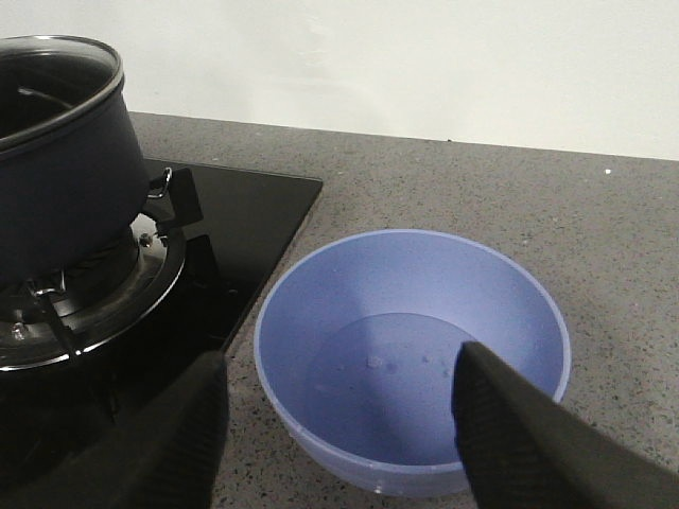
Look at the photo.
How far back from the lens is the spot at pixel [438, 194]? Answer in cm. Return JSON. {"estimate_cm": 46.0}
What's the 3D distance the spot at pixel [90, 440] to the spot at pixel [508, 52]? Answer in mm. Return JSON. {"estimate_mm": 446}
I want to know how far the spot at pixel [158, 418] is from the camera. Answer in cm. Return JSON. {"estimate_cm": 8.4}
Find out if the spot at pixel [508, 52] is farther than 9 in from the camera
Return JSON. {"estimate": true}
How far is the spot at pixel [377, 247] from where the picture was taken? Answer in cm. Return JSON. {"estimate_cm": 31.0}
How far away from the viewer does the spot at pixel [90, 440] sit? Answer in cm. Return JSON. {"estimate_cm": 28.7}
